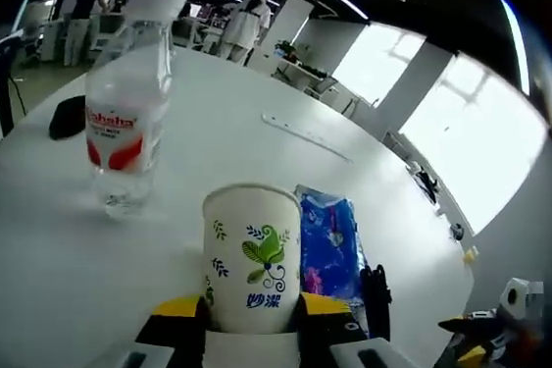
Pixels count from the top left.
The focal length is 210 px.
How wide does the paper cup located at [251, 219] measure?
Edge to edge, the paper cup located at [251, 219] spans 0.052 m.
